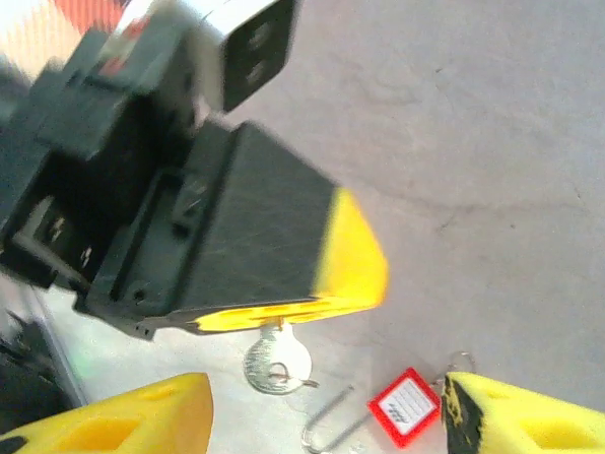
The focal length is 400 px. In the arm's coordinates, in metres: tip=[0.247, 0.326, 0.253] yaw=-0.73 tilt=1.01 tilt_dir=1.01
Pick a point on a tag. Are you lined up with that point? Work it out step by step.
Tag: at (407, 406)
Going straight down, the gripper lands at: (414, 449)
Error right in the picture ≈ -0.001 m
Error up in the picture ≈ 0.026 m
Picture right, in the arm's axes = (cos(yaw), sin(yaw)) = (cos(-0.73), sin(-0.73)) = (0.745, -0.667)
Picture up, in the arm's axes = (-sin(yaw), cos(yaw)) = (0.667, 0.745)
Move = error right · picture right + error up · picture up = -0.001 · (0.745, -0.667) + 0.026 · (0.667, 0.745) = (0.017, 0.020) m
Target = tip + move = (0.247, 0.326) + (0.017, 0.020) = (0.264, 0.346) m
Length of the move = √(0.017² + 0.020²) = 0.026 m
Lined up (within 0.02 m)? 0.026 ≥ 0.02, so no
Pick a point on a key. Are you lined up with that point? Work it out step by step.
Key: at (278, 361)
Going straight down, the gripper lands at: (414, 449)
Error right in the picture ≈ -0.020 m
Error up in the picture ≈ 0.013 m
Picture right, in the arm's axes = (cos(yaw), sin(yaw)) = (cos(-0.73), sin(-0.73)) = (0.745, -0.667)
Picture up, in the arm's axes = (-sin(yaw), cos(yaw)) = (0.667, 0.745)
Move = error right · picture right + error up · picture up = -0.020 · (0.745, -0.667) + 0.013 · (0.667, 0.745) = (-0.006, 0.023) m
Target = tip + move = (0.247, 0.326) + (-0.006, 0.023) = (0.241, 0.349) m
Length of the move = √((-0.006)² + 0.023²) = 0.024 m
Lined up (within 0.02 m)? 0.024 ≥ 0.02, so no
